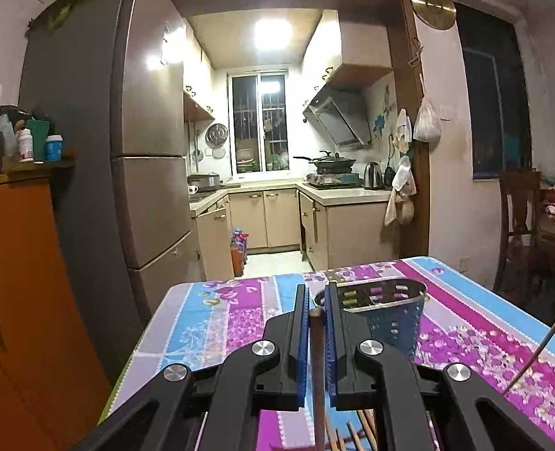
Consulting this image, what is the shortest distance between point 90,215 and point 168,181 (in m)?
0.37

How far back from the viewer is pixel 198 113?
2879mm

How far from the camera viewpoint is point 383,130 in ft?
6.51

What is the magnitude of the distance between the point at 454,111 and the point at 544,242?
985 millimetres

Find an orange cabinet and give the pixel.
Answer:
(3, 295)

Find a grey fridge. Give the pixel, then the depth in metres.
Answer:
[138, 159], 0.847 metres

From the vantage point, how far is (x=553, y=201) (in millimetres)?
1315

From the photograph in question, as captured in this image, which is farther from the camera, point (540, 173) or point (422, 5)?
point (540, 173)

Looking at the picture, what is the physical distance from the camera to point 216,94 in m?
3.36

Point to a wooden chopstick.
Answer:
(318,401)

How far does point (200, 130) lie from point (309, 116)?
4.494 ft

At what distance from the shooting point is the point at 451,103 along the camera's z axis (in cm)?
139.3

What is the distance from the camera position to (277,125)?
142.93 inches

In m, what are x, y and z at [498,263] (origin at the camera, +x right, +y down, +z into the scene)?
(1.585, 0.297, 1.618)

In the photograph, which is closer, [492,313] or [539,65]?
[492,313]

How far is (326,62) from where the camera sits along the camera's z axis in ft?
6.39

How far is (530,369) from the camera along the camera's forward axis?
268 mm

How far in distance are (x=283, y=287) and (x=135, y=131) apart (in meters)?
0.67

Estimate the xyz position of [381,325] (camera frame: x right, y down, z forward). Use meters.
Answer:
(0.125, 0.124, 0.322)

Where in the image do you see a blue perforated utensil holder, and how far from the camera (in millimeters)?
(390,320), 321 millimeters

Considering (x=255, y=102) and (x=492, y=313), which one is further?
(x=255, y=102)

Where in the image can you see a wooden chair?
[521, 219]
